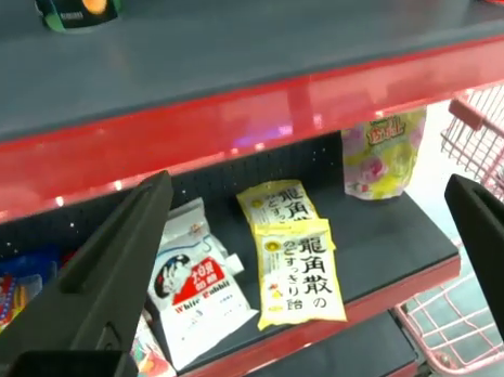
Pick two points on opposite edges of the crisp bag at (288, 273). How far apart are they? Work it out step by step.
Actual size ≈ 12.4 cm
Edge pixels: (259, 277), (335, 269)
Size in the image = √((335 - 259)² + (277 - 269)²) = 76 px
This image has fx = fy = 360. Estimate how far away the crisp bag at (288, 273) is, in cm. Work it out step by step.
Distance from the camera = focal length · actual size / size in the image = 360 · 12.4 / 76 = 58.7 cm
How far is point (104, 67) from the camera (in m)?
0.241
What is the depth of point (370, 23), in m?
0.285
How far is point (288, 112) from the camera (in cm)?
23.9
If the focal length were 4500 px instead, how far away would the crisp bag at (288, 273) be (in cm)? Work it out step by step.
Distance from the camera = focal length · actual size / size in the image = 4500 · 12.4 / 76 = 734.2 cm
